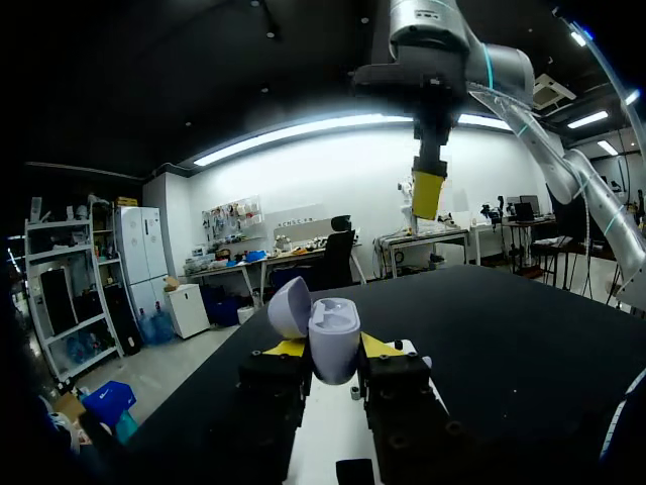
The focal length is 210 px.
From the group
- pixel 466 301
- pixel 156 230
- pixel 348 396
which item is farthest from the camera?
pixel 156 230

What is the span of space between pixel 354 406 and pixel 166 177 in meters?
3.999

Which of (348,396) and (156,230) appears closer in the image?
(348,396)

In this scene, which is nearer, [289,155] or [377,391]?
[377,391]

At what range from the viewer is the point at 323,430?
13.9cm

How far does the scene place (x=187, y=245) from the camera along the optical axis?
2.998 metres

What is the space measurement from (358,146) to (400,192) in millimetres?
954

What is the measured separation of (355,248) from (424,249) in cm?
102.9

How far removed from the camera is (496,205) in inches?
105.84

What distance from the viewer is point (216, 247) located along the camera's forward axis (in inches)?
124.61

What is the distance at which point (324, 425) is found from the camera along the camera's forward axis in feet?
0.477

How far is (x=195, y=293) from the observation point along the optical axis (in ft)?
7.245

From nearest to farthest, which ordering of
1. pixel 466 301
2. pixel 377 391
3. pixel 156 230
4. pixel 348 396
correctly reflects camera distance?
pixel 377 391, pixel 348 396, pixel 466 301, pixel 156 230

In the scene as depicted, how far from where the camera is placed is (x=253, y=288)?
292.0 cm

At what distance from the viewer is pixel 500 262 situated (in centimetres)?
291.5

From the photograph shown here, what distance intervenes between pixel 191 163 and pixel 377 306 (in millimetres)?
3941

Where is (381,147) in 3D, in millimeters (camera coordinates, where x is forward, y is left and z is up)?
(2929, -663, 1641)

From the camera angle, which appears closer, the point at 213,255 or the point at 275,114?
the point at 275,114

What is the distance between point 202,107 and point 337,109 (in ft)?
6.942

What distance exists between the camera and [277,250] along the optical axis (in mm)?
3018

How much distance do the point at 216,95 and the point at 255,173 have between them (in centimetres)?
149.0

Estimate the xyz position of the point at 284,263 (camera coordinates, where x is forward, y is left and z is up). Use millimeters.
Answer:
(2854, 732, -123)

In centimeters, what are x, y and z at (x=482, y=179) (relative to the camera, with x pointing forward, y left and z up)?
(275.8, -239.2, 123.3)
